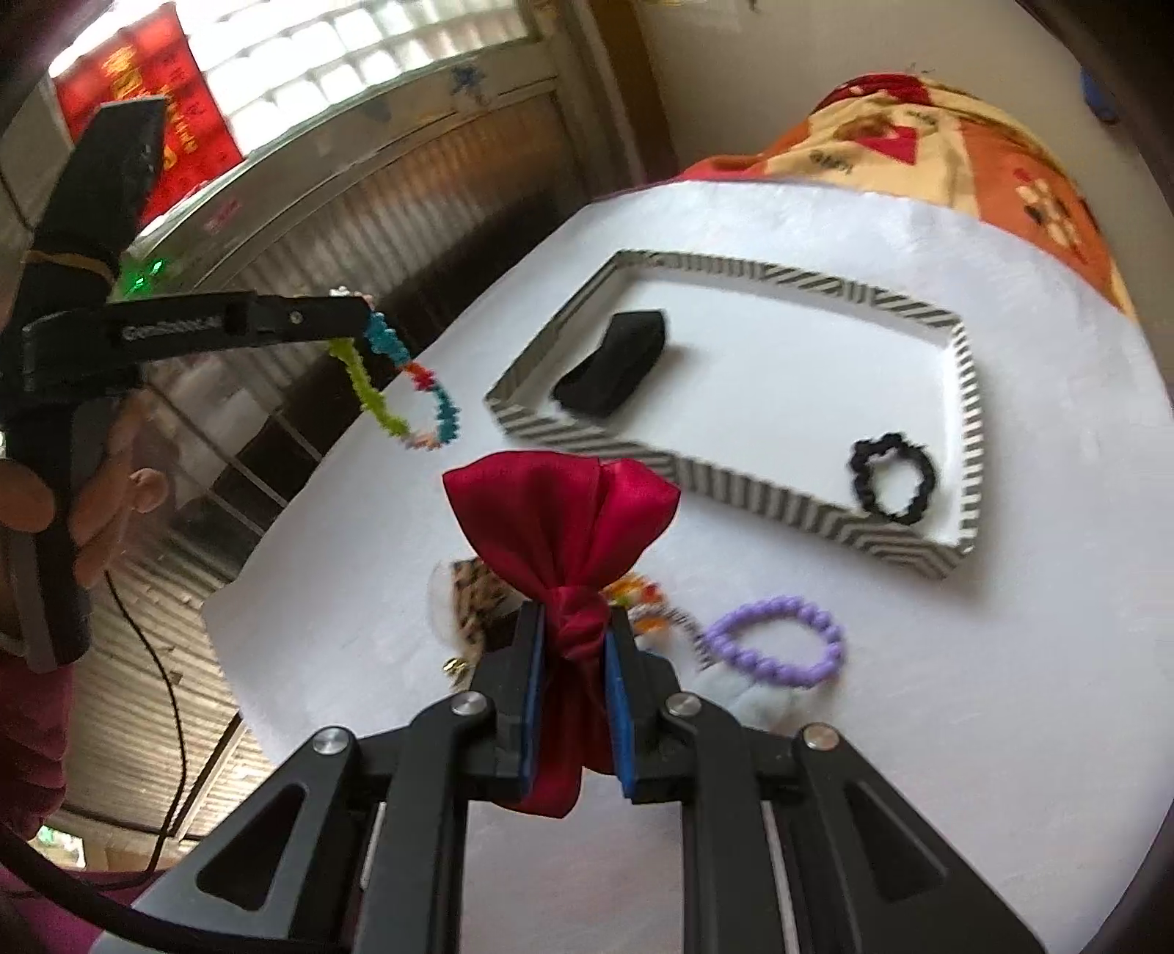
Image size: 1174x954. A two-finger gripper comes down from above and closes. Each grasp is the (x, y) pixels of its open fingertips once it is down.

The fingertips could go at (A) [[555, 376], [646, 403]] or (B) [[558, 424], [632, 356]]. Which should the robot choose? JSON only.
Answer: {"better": "A", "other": "finger_hits_object"}

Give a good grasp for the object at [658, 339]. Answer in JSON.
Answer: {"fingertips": [[582, 357], [656, 396]]}

